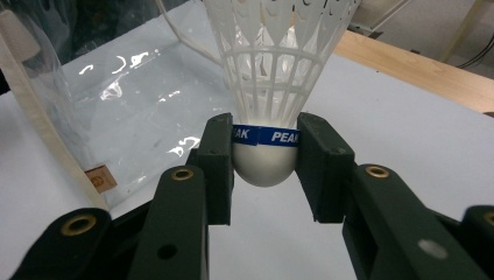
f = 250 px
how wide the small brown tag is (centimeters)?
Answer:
1.7 cm
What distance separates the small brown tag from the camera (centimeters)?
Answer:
22.8 cm
